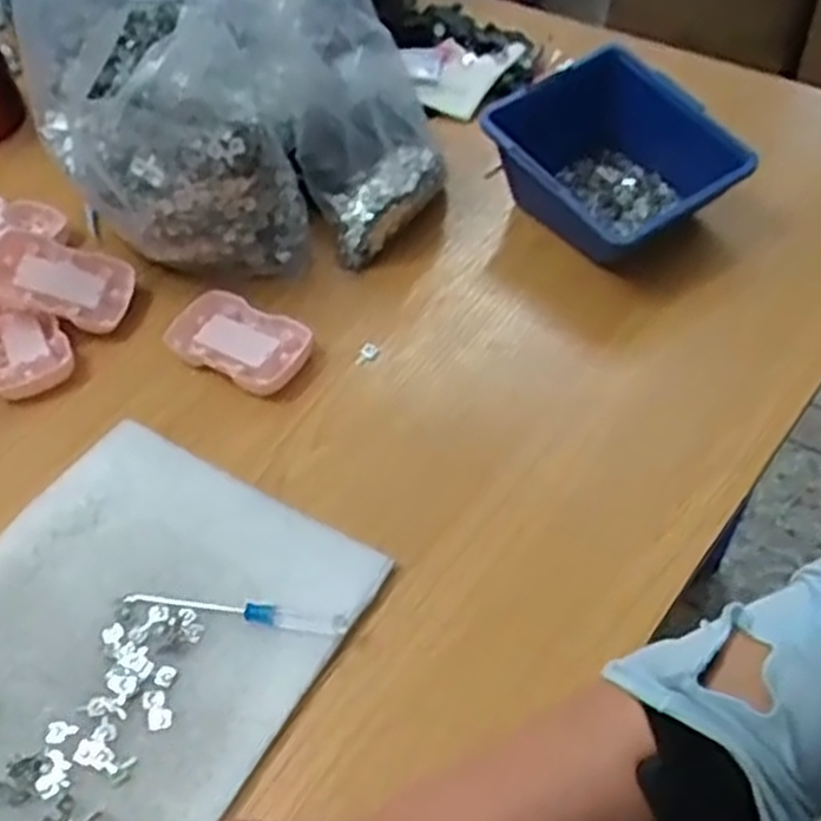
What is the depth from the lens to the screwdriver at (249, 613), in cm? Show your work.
Edge pixels: (130, 593), (347, 630)
Real span across the view: about 11.4 cm
Apparent span = sqrt((347 - 130)^2 + (630 - 593)^2) = 220 px
Focal length: about 910 px
Distance from the camera = focal length * real span / apparent span = 910 * 11.4 / 220 = 47.2 cm
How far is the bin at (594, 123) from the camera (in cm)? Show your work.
Edge pixels: (521, 208), (693, 97)
Real span across the view: about 13.4 cm
Apparent span = sqrt((693 - 521)^2 + (208 - 97)^2) = 205 px
Distance from the camera = focal length * real span / apparent span = 910 * 13.4 / 205 = 59.5 cm
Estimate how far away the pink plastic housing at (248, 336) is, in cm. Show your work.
Edge pixels: (181, 312), (302, 369)
Real span across the view: about 8.5 cm
Apparent span = sqrt((302 - 181)^2 + (369 - 312)^2) = 134 px
Distance from the camera = focal length * real span / apparent span = 910 * 8.5 / 134 = 57.7 cm
